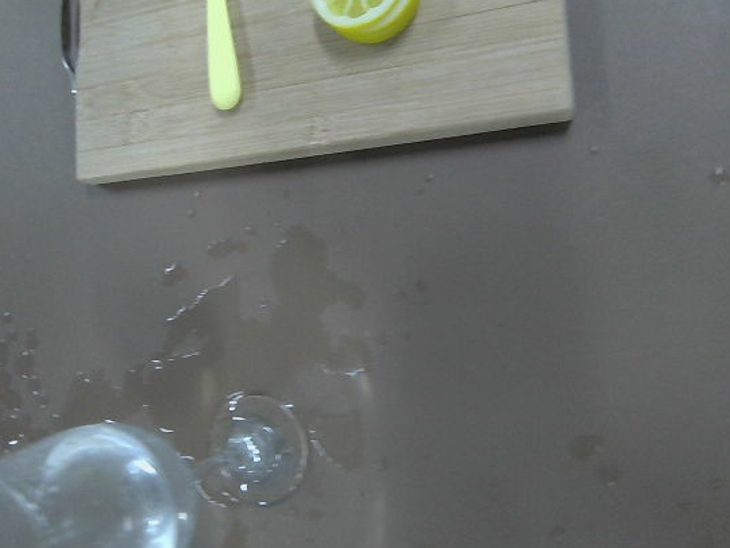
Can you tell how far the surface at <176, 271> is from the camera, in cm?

~42.2 cm.

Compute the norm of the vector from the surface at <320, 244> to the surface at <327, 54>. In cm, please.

~11.6 cm.

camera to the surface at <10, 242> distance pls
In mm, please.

~472 mm.

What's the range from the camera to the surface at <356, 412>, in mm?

~376 mm.

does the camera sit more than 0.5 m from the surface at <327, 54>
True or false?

False.

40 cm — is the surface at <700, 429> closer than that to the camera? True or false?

True.

